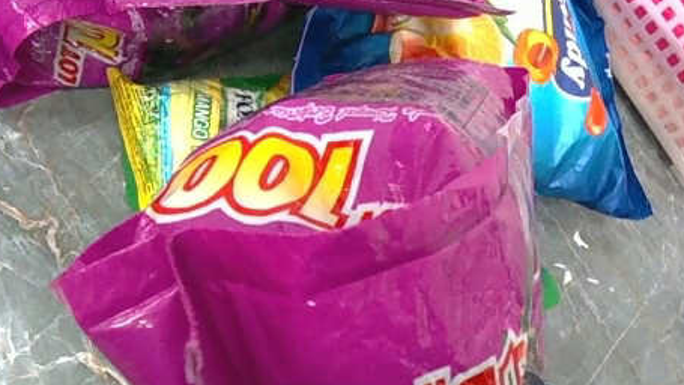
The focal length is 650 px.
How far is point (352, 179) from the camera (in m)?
0.09
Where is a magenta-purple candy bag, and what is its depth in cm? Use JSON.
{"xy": [349, 265], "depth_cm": 6.9}
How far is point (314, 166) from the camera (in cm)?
9.0
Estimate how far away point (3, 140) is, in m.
0.22
